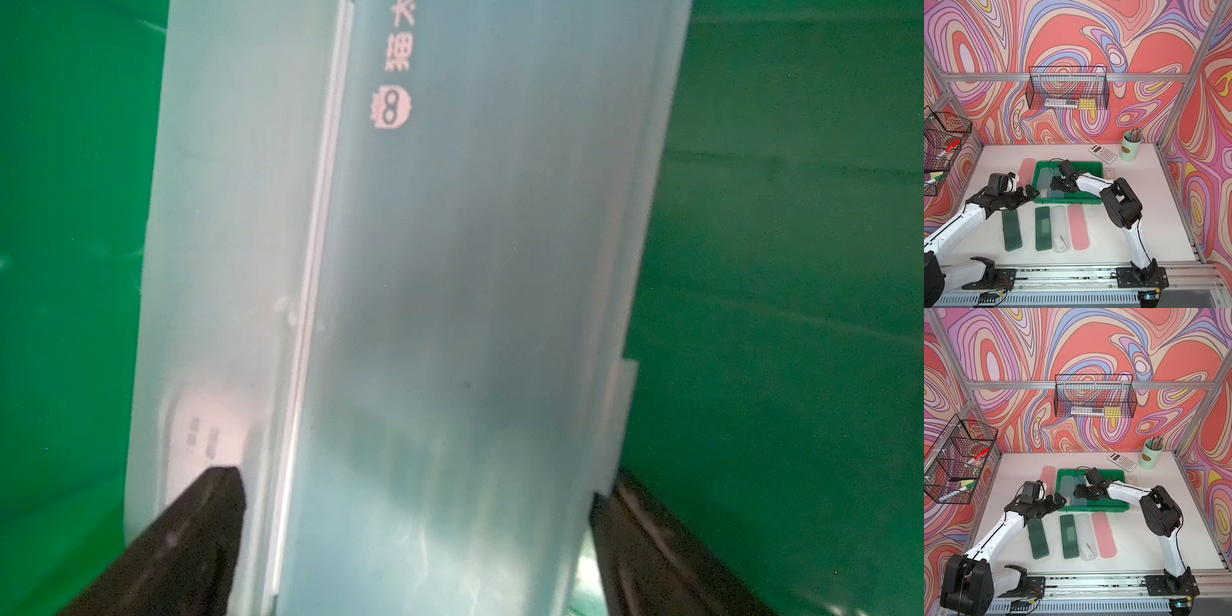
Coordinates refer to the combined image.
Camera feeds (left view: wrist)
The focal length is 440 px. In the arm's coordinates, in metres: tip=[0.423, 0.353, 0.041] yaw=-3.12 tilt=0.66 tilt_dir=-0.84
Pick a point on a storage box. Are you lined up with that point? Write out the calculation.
Storage box: at (836, 195)
Spot straight below the gripper: (456, 472)
Error right in the picture ≈ 0.074 m
Error up in the picture ≈ 0.060 m
Picture right, in the arm's axes = (cos(yaw), sin(yaw)) = (cos(-3.12), sin(-3.12)) = (-1.000, -0.022)
Picture up, in the arm's axes = (-sin(yaw), cos(yaw)) = (0.022, -1.000)
Move = error right × picture right + error up × picture up = 0.074 × (-1.000, -0.022) + 0.060 × (0.022, -1.000) = (-0.073, -0.062) m
Goal = tip + move = (0.423, 0.353) + (-0.073, -0.062) = (0.350, 0.291) m
Distance to move = √((-0.073)² + (-0.062)²) = 0.096 m
Lined up (within 0.02 m)? 0.096 ≥ 0.02, so no
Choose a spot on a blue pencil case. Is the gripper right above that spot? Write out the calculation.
Blue pencil case: at (498, 195)
Spot straight below the gripper: (456, 472)
Error right in the picture ≈ 0.010 m
Error up in the picture ≈ 0.062 m
Picture right, in the arm's axes = (cos(yaw), sin(yaw)) = (cos(-3.12), sin(-3.12)) = (-1.000, -0.022)
Picture up, in the arm's axes = (-sin(yaw), cos(yaw)) = (0.022, -1.000)
Move = error right × picture right + error up × picture up = 0.010 × (-1.000, -0.022) + 0.062 × (0.022, -1.000) = (-0.009, -0.062) m
Goal = tip + move = (0.423, 0.353) + (-0.009, -0.062) = (0.414, 0.291) m
Distance to move = √((-0.009)² + (-0.062)²) = 0.063 m
Lined up (within 0.02 m)? 0.063 ≥ 0.02, so no
